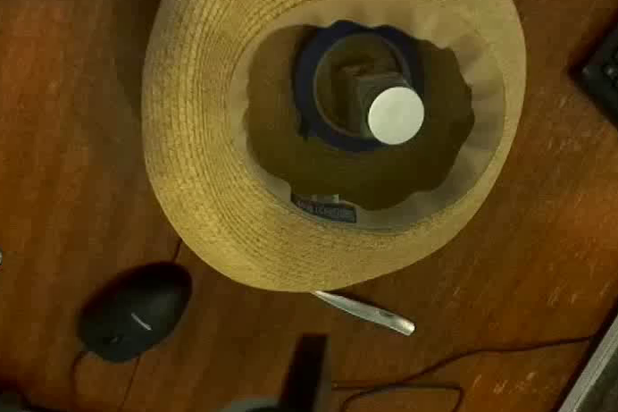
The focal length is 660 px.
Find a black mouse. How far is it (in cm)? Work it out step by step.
Location: (129, 316)
Opposite edges: (84, 344), (189, 278)
Size in pixels = sqrt((189 - 84)**2 + (344 - 278)**2) = 124 px
Real size ~ 10.6 cm
Distance from the camera = focal length * real size / size in pixels = 660 * 10.6 / 124 = 56.4 cm
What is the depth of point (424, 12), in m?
0.452
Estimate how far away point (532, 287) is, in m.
0.707
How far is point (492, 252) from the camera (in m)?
0.672
